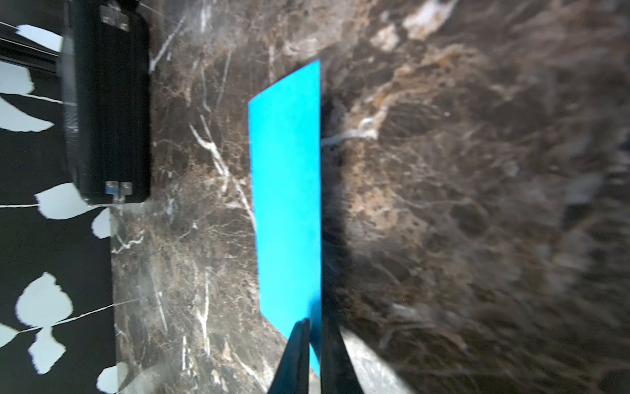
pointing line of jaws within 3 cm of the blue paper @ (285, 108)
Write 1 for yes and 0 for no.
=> 0
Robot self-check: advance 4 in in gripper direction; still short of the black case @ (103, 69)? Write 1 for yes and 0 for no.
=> 1
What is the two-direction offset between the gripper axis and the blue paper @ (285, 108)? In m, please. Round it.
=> Left 0.01 m, up 0.08 m
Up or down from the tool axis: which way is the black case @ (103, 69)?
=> Up
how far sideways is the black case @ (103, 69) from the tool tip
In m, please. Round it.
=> Left 0.22 m
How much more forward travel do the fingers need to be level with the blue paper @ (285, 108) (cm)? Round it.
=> 5 cm
